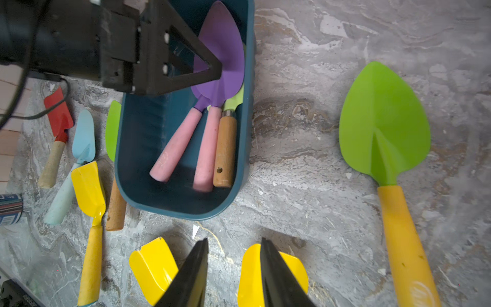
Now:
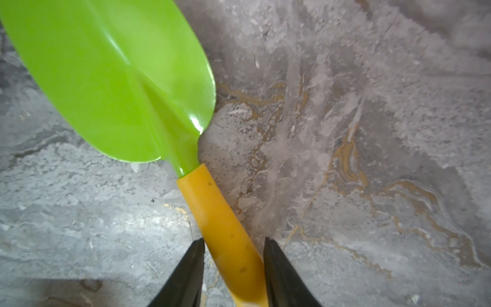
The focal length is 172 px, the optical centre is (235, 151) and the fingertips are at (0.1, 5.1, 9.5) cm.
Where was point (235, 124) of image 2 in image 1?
[425, 162]
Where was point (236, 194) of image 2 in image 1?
[421, 206]
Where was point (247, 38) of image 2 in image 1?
[438, 118]
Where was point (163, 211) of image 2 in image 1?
[361, 206]
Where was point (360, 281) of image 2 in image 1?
out of view
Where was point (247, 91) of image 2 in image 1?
[436, 144]
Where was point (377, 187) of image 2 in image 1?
out of view
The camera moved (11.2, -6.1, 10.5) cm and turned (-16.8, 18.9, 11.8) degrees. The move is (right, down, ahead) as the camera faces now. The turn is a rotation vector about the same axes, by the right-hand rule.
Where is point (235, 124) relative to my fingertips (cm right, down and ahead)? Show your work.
Match in image 1: (425, 162)
Lens distortion: small
Without the rotation = (425, 162) rotated by (16.8, -18.9, -11.8) degrees = (330, 87)
Disparity in x = 330 - 235 = 95 px
Pixels from centre = 330 - 235 = 95 px
Depth = (focal length * move right - pixels from centre * move ahead) / disparity = (172 * 11.2 - 95 * 10.5) / 95 = (1926.4 - 997.5) / 95 = 928.9 / 95 = 9.8 cm
Right of the camera = (x - centre x) * depth / focal length = (235 - 235) * 9.8 / 172 = 0.0 cm
Down from the camera = (y - centre y) * depth / focal length = (124 - 151) * 9.8 / 172 = -1.5 cm
Offset = (right, down, depth) - fingertips = (0.0, -1.5, 9.8) - (0.1, 5.1, 9.5) = (-0.1, -6.6, 0.3) cm
Between the fingers? no
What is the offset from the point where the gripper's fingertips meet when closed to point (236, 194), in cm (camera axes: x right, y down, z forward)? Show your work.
Match in image 1: (421, 206)
Lens distortion: small
Without the rotation = (421, 206) rotated by (16.8, -18.9, -11.8) degrees = (327, 123)
Disparity in x = 327 - 236 = 91 px
Pixels from centre = 327 - 235 = 92 px
Depth = (focal length * move right - pixels from centre * move ahead) / disparity = (172 * 11.2 - 92 * 10.5) / 91 = (1926.4 - 966) / 91 = 960.4 / 91 = 10.6 cm
Right of the camera: about 0.1 cm
Down from the camera: about 2.5 cm
Offset = (right, down, depth) - fingertips = (0.1, 2.5, 10.6) - (0.1, 5.1, 9.5) = (0.0, -2.6, 1.1) cm
Between the fingers? no
